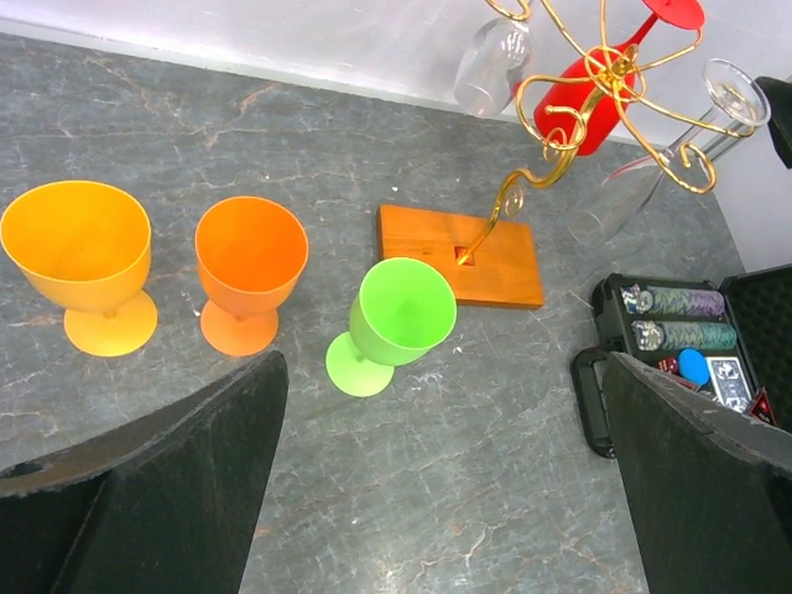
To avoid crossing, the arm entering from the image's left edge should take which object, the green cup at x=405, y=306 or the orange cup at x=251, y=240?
The orange cup
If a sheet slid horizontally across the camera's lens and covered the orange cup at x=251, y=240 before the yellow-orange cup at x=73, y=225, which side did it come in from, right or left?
Right
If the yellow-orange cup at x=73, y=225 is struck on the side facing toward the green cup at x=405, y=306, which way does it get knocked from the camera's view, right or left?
Left
